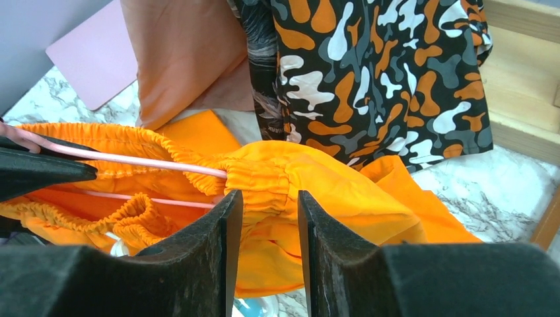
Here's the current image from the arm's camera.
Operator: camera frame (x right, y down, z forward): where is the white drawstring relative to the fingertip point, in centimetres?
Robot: (-12.8, 5.2, 8.2)
